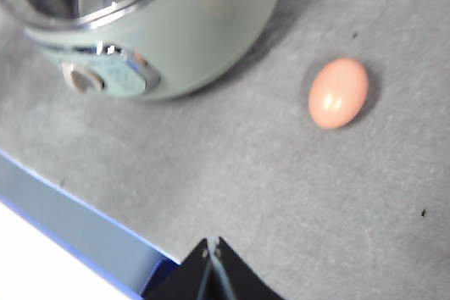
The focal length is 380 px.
On which side, left or right, of the fingers is the egg at [339, 93]?
Right, judging by the image.
How much more forward travel do the fingers need to be level with the egg at [339, 93]? Measure in mm.
The egg at [339, 93] is 188 millimetres ahead.
